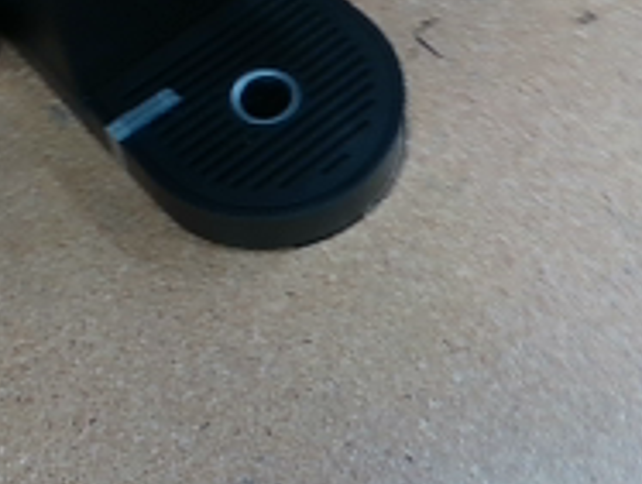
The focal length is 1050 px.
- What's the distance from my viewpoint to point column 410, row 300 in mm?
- 423 millimeters.
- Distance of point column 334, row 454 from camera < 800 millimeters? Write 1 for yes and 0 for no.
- 1
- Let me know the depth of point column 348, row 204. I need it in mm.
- 421 millimeters.
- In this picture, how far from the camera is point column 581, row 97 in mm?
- 467 millimeters.
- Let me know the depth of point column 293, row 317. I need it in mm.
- 420 millimeters.
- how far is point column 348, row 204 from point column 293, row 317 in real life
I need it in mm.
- 50 millimeters.
